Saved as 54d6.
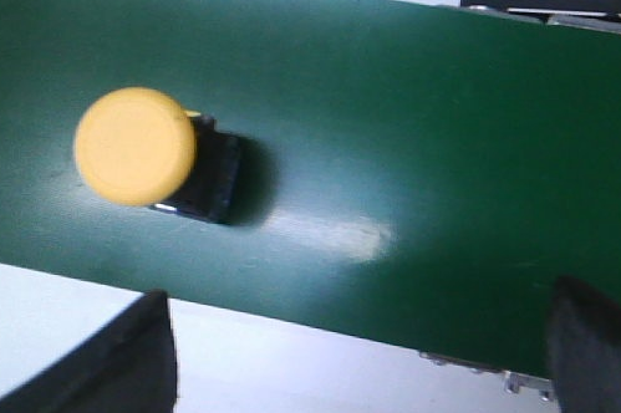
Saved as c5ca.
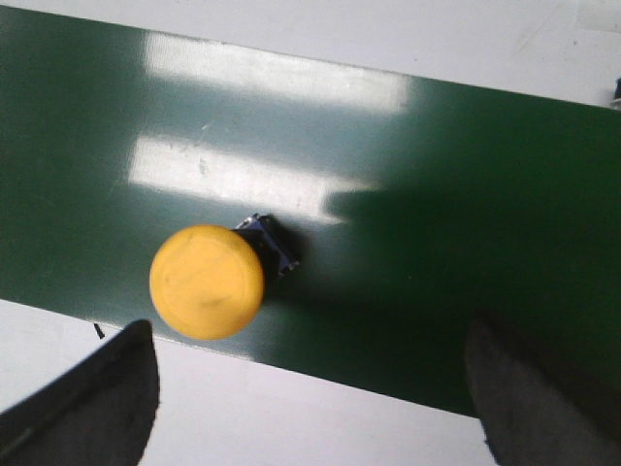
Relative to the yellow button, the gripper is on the right.
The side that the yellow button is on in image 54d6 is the left.
